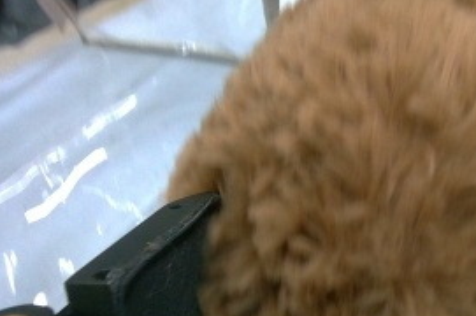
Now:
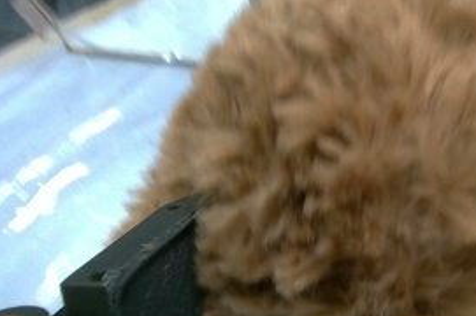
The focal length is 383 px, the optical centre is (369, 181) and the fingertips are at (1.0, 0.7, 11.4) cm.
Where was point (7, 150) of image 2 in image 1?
[32, 135]
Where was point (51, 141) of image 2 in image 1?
[73, 127]
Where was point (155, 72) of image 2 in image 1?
[169, 64]
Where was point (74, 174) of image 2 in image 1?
[96, 160]
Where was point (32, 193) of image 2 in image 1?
[58, 176]
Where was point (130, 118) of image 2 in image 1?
[146, 107]
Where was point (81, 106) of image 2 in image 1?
[98, 96]
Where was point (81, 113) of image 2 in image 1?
[98, 102]
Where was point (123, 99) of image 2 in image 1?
[138, 89]
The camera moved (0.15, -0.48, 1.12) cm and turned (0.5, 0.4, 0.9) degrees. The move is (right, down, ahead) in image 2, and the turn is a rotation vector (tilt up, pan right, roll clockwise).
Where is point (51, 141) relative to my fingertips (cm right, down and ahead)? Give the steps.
Match in image 1: (73, 127)
Lens distortion: small
Corrected for the turn = (73, 127) rotated by (-0.5, -0.4, -0.9) degrees = (68, 135)
Parallax in x = 68 - 51 = 17 px
Pixels from centre = 68 - 369 = -301 px
Depth = (focal length × move right - pixels from centre × move ahead) / parallax = (383 × 0.15 - (-301) × 1.12) / 17 = (57.45 - (-337.12)) / 17 = 394.57 / 17 = 23.2 cm
Right of the camera ≈ -19.5 cm
Down from the camera ≈ -2.5 cm
Offset = (right, down, depth) - fingertips = (-19.5, -2.5, 23.2) - (1.0, 0.7, 11.4) = (-20.5, -3.2, 11.8) cm
If I closed now, would that point be between the fingertips? no
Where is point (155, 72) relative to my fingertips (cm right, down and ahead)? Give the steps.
Match in image 1: (169, 64)
Lens distortion: small
Corrected for the turn = (169, 64) rotated by (-0.5, -0.4, -0.9) degrees = (164, 70)
Parallax in x = 164 - 155 = 9 px, too small to triangulate
Estimated depth ≈ 29.0 cm
Right of the camera ≈ -16.4 cm
Down from the camera ≈ -8.3 cm
Offset = (right, down, depth) - fingertips = (-16.4, -8.3, 29.0) - (1.0, 0.7, 11.4) = (-17.4, -9.0, 17.6) cm
If I closed now, would that point be between the fingertips? no
